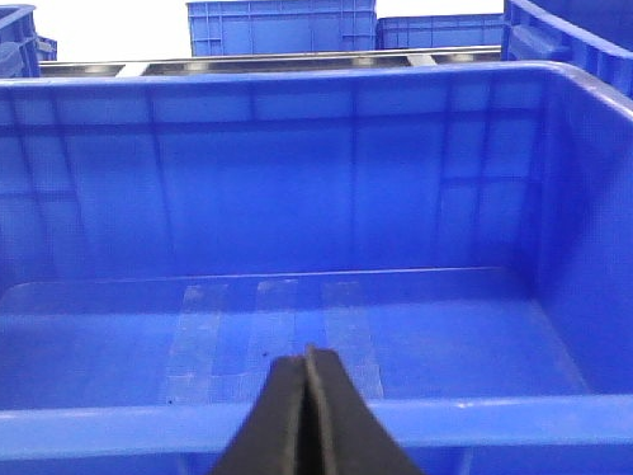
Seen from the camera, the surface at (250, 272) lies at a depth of 48.8 centimeters.
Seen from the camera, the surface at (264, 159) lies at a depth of 44.1 centimeters.
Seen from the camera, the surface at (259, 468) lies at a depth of 7.7 centimeters.
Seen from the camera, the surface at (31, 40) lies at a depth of 68.4 centimeters.
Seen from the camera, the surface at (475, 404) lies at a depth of 15.6 centimeters.
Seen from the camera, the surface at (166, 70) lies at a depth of 109.2 centimeters.
